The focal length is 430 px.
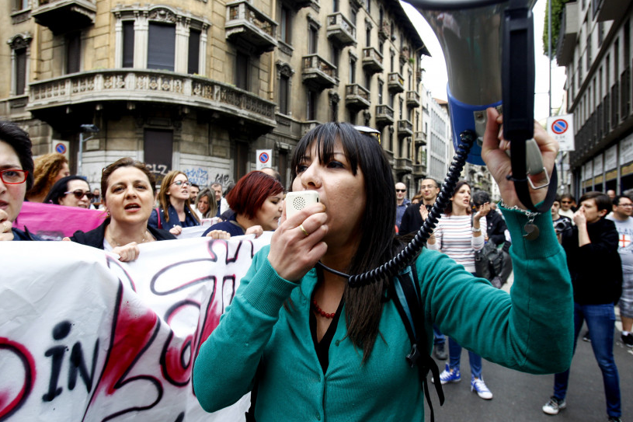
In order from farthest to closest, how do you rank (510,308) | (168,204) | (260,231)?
(168,204)
(260,231)
(510,308)

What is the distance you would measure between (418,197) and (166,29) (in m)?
12.2

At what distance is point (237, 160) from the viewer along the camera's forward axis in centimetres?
1743

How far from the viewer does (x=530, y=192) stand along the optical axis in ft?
2.94

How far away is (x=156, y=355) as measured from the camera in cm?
174

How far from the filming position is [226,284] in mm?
2410

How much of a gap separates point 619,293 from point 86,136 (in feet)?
53.3

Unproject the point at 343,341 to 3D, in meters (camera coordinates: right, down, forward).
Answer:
(0.07, 0.36, 1.18)

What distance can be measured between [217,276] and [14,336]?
107 centimetres

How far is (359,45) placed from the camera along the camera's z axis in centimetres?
2691

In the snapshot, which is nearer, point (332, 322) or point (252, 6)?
point (332, 322)

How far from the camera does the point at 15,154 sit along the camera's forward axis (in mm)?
1881

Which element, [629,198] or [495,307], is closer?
[495,307]

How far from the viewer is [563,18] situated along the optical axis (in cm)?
2571

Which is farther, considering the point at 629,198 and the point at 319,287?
the point at 629,198

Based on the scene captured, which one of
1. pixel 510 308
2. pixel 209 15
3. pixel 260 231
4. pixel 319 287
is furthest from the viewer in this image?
pixel 209 15

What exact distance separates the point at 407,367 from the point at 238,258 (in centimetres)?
156

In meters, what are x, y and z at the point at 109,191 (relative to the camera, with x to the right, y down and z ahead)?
(-1.23, -0.12, 2.58)

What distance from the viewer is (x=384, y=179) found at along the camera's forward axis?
1303 mm

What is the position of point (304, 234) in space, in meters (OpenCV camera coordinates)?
(-0.03, 0.06, 1.05)

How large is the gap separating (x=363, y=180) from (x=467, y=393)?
359 cm

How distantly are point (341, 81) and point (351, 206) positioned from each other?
2492 cm

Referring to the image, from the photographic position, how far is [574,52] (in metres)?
28.6
